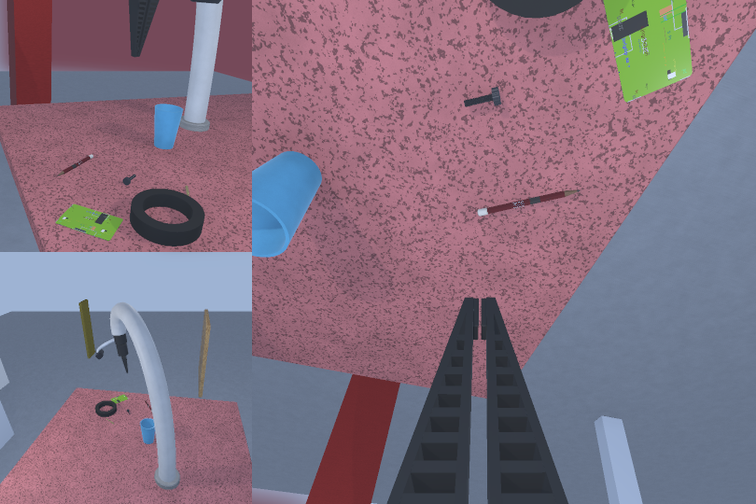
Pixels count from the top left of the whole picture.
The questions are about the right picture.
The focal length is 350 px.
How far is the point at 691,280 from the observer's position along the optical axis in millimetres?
1412

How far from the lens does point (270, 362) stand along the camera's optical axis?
184.9 cm

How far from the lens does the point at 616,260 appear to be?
1.345m

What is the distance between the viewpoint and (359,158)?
342mm

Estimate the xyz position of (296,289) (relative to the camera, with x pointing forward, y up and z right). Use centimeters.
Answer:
(46.8, -5.1, -28.6)

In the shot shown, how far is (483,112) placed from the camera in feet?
1.029

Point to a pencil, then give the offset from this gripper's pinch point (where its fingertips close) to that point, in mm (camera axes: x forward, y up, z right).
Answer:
(525, 202), offset (231, 73, 32)

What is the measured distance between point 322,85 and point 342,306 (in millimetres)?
306

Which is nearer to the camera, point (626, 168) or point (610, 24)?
point (610, 24)

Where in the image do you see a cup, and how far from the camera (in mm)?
(271, 190), 279 mm

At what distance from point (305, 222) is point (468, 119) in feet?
0.751

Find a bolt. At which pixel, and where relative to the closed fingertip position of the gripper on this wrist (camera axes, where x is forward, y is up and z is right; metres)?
(485, 98), offset (0.160, 0.151, -0.006)

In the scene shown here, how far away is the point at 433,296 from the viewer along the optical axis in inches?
18.78

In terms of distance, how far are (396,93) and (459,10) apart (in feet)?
0.278

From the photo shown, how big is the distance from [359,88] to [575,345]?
159.5 centimetres

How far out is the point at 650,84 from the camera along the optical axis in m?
0.299

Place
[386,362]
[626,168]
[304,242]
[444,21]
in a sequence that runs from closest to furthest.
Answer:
[444,21] < [626,168] < [304,242] < [386,362]

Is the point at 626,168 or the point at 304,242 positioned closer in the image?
the point at 626,168

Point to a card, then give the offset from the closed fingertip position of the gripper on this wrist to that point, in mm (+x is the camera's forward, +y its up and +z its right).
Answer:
(649,44), offset (143, 183, 123)

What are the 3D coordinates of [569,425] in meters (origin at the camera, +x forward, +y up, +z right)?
(2.297, -1.132, 0.424)

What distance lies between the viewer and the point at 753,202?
1174 millimetres
